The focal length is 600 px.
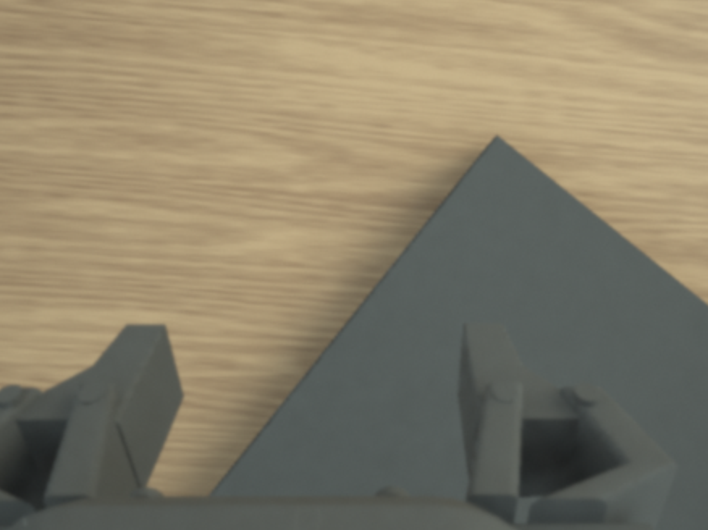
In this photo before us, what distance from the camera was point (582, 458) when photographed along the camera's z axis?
0.355 feet

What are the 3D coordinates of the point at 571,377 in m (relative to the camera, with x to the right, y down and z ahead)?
(0.092, 0.048, 0.252)

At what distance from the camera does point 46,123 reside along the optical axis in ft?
0.905

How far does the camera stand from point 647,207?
0.894 feet

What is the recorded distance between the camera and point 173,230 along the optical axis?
0.275 m

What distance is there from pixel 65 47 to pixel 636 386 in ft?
0.956

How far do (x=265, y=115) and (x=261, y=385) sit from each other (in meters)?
0.121

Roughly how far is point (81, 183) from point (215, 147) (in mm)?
61

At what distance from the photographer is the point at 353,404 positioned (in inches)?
9.95

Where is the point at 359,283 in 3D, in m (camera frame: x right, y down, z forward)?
(0.003, 0.008, 0.274)

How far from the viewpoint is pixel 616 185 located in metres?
0.273

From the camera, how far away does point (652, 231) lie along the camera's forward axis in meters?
0.272

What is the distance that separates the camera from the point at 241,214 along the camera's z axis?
0.901 feet

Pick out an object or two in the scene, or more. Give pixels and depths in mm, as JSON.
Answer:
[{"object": "box", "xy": [566, 336], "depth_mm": 252}]
